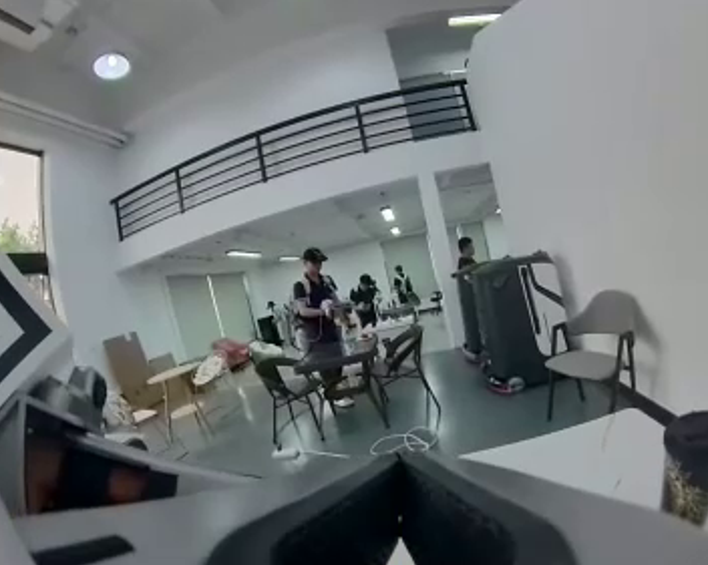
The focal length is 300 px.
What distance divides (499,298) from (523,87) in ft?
6.061

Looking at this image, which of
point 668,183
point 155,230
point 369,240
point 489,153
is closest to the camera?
point 668,183

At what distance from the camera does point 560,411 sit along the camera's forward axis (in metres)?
1.646

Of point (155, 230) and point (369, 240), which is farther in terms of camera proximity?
point (369, 240)

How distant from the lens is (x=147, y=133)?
483.5 centimetres

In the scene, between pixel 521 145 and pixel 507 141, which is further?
pixel 507 141

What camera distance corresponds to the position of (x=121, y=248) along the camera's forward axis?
4.869 m

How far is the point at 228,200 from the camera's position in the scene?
4.343 meters

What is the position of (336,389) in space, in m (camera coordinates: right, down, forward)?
(-0.157, 0.894, 2.470)

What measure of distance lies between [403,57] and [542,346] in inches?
217.14

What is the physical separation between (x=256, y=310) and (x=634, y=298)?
24.500 ft

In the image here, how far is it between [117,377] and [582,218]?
6279 mm

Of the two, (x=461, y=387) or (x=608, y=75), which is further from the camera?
(x=461, y=387)

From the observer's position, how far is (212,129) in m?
4.528

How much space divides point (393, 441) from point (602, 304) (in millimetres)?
1678

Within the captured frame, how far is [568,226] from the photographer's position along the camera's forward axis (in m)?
1.994

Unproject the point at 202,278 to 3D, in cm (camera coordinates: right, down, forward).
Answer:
(-363.0, -13.4, 703.4)

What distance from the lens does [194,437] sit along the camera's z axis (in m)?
2.950

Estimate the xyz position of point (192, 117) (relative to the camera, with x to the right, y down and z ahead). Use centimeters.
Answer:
(-274.0, -276.0, 461.2)

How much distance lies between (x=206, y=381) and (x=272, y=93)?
13.634 ft

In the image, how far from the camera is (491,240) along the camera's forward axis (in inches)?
306.40

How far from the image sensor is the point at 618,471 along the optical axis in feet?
1.176

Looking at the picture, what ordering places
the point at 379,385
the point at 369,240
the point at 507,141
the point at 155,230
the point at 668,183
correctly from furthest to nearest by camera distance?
the point at 369,240, the point at 155,230, the point at 507,141, the point at 379,385, the point at 668,183
